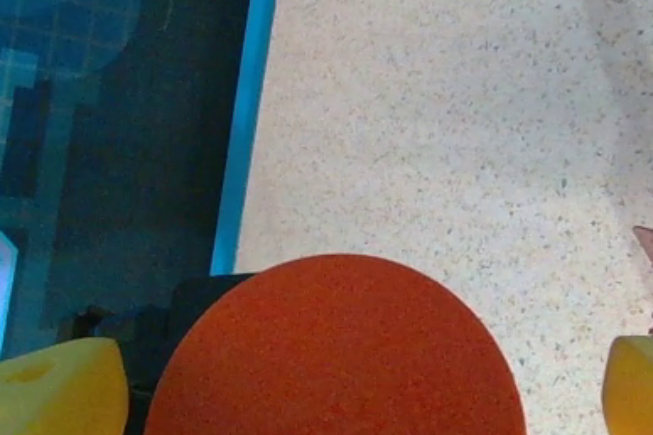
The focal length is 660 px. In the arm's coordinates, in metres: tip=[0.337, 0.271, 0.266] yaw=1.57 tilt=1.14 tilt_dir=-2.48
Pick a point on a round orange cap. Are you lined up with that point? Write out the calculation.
Round orange cap: at (336, 392)
Spot straight below the gripper: (363, 371)
Offset right in the picture ≈ 0.005 m (as if seen from straight overhead; perspective puts the point's pixel left of the landing spot)
Offset up in the picture ≈ -0.003 m
Picture right, in the arm's axes = (cos(yaw), sin(yaw)) = (cos(1.57), sin(1.57)) = (0.001, 1.000)
Picture up, in the arm's axes = (-sin(yaw), cos(yaw)) = (-1.000, 0.001)
Move = offset right * picture right + offset up * picture up = 0.005 * (0.001, 1.000) + (-0.003) * (-1.000, 0.001) = (0.003, 0.005) m
Goal = tip + move = (0.337, 0.271) + (0.003, 0.005) = (0.340, 0.276) m
Length of the move = sqrt(0.003^2 + 0.005^2) = 0.006 m
Lined up (within 0.02 m)? 0.006 < 0.02, so yes
